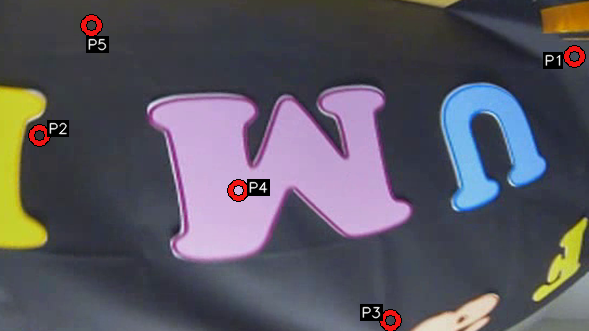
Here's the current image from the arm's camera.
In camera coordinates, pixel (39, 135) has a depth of 40 cm.
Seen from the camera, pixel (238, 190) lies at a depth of 50 cm.
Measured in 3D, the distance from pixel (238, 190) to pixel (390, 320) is 38 cm.
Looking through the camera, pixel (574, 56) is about 69 cm away.
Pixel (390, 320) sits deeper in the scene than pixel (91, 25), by 9 cm.
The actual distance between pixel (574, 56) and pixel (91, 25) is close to 115 cm.
